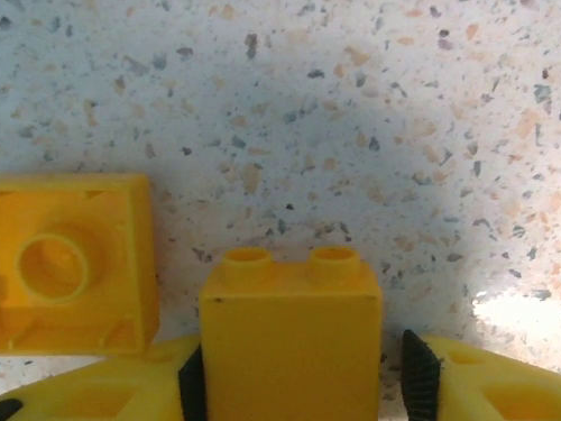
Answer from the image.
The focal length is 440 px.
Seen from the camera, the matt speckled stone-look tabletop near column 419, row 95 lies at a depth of 0.080 m.
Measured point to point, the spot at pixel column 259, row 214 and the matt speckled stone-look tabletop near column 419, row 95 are 0.038 m apart.
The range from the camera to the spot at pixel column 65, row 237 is 0.078 m.
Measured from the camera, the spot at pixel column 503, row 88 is 0.079 m away.
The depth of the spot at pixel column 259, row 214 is 0.087 m.
